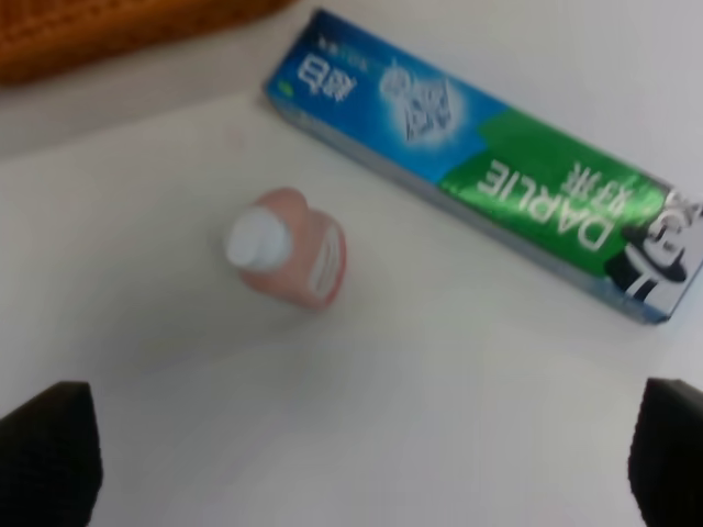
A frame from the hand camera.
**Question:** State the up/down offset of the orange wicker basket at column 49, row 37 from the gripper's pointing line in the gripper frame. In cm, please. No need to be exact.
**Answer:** Up by 5 cm

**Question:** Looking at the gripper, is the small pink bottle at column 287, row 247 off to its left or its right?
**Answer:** Left

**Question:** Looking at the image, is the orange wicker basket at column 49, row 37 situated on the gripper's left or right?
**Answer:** Left

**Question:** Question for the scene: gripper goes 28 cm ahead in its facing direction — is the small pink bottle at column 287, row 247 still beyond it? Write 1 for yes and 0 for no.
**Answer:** 0

